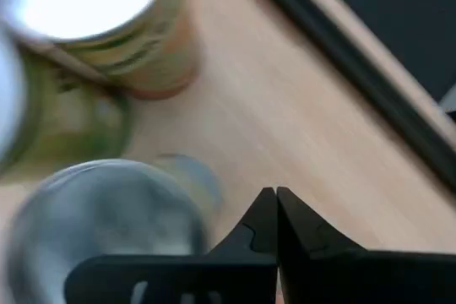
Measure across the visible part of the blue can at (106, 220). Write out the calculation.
Real span ≈ 11.6 cm
Opposite edges: (3, 258), (214, 182)
Span in pixels = √((214 − 3)² + (258 − 182)²) = 224 px
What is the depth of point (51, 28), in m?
0.09
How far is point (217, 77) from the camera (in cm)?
19.3
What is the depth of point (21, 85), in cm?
9.1
